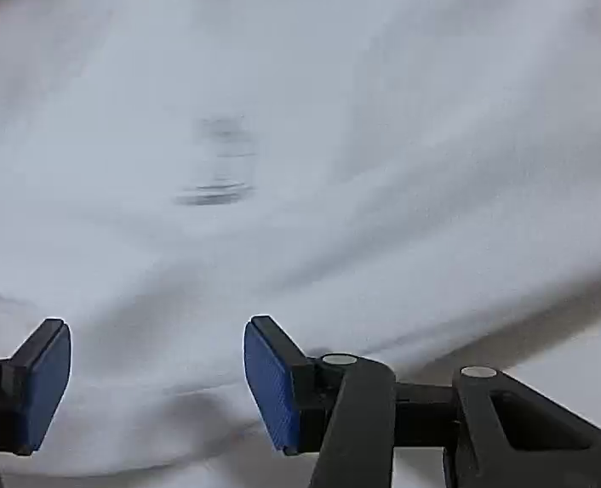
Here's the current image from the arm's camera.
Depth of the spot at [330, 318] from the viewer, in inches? around 8.7 inches
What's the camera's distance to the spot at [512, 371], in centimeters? around 18.6 centimeters
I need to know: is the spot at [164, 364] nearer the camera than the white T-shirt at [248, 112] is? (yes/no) yes
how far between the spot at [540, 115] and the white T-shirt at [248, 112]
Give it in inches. around 5.3 inches
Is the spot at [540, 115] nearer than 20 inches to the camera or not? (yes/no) yes
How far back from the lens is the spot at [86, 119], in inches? around 13.6 inches
